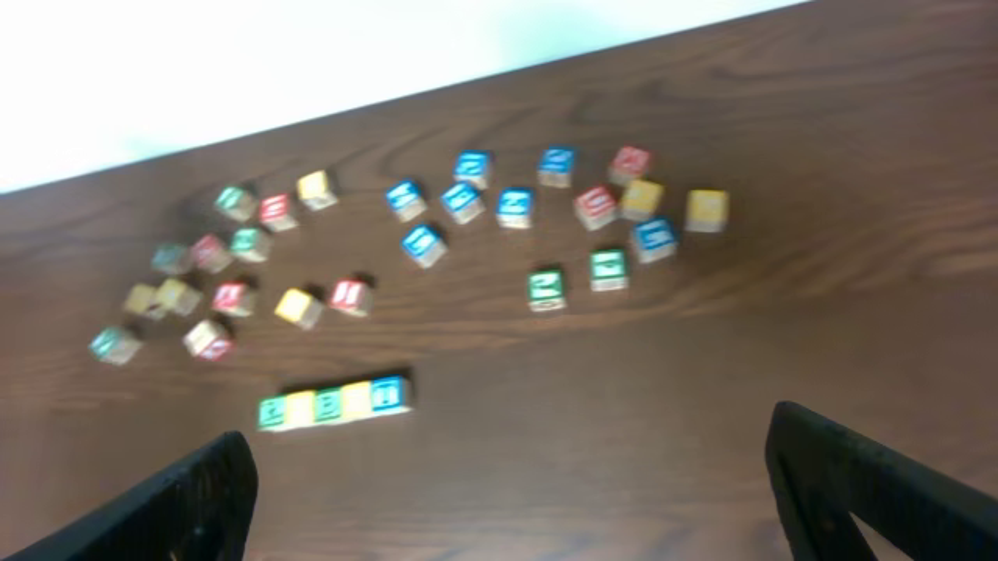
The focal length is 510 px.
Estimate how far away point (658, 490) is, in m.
0.437
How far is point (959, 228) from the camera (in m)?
0.468
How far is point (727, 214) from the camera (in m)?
0.516
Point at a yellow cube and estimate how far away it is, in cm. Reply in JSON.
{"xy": [643, 195], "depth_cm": 50.8}
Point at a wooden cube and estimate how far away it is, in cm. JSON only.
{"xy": [300, 309], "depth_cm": 54.3}
